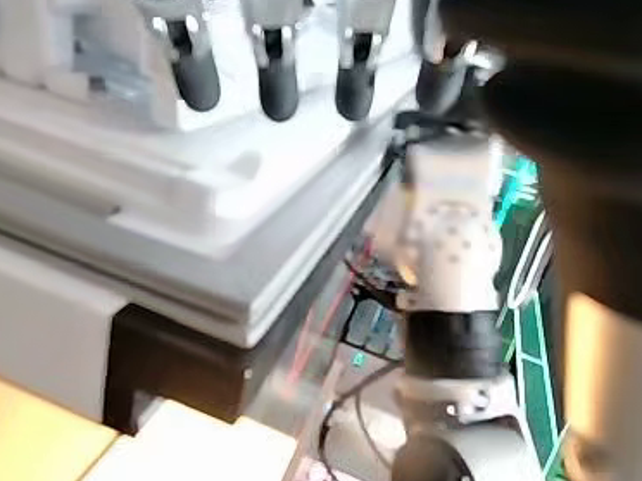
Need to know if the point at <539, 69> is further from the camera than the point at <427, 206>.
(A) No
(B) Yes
(A)
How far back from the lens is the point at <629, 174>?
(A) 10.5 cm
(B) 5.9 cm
(B)
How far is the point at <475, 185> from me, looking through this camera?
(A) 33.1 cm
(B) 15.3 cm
(A)
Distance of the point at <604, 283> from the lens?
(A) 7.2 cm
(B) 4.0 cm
(A)
